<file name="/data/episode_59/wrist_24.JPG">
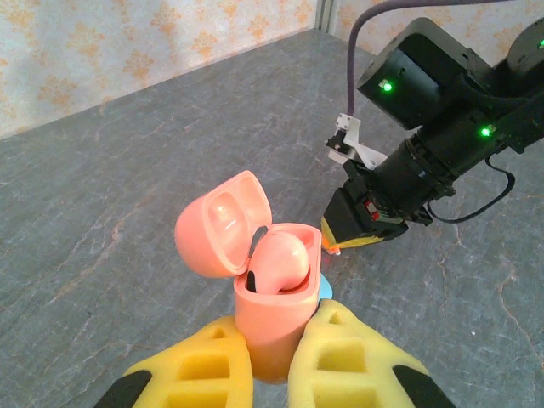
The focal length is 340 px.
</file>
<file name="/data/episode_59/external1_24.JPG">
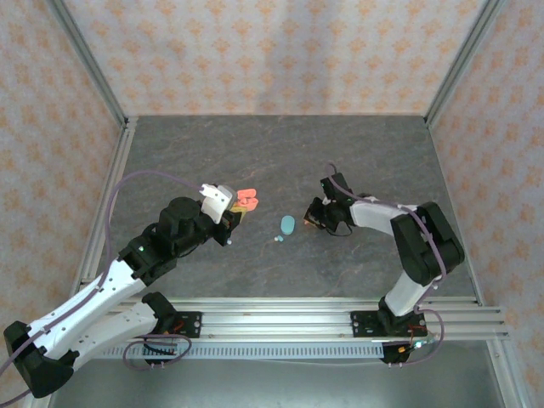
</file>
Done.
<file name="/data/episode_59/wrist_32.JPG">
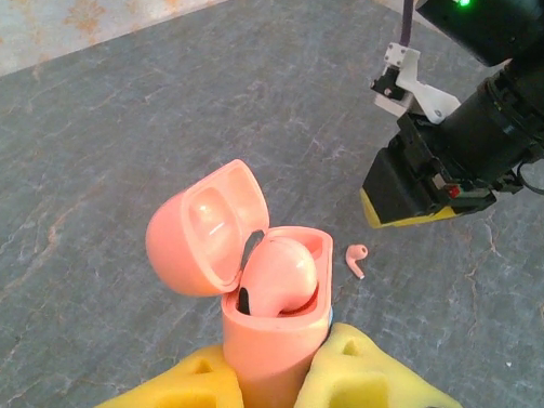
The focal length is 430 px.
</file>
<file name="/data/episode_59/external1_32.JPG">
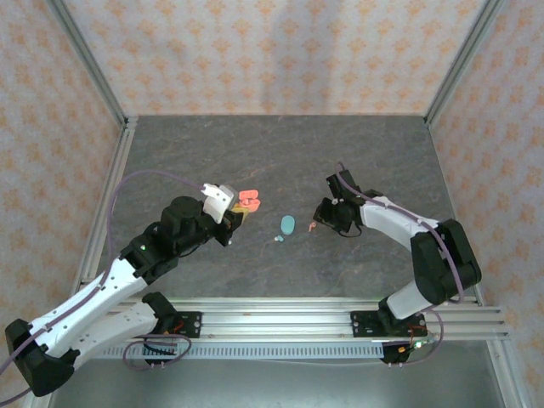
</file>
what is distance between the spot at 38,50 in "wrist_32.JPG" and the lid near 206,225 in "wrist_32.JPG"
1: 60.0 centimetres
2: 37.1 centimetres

1

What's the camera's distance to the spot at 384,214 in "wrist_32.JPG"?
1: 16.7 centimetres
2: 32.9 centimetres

2

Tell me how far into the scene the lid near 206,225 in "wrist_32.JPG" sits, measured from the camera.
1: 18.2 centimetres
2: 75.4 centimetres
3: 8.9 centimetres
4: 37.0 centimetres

3

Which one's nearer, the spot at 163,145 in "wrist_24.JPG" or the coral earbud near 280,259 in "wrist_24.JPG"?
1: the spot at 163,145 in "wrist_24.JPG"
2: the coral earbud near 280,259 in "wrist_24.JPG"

2

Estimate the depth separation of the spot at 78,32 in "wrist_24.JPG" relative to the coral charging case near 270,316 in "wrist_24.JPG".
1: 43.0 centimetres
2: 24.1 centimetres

1

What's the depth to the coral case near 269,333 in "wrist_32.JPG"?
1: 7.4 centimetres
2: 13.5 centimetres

1

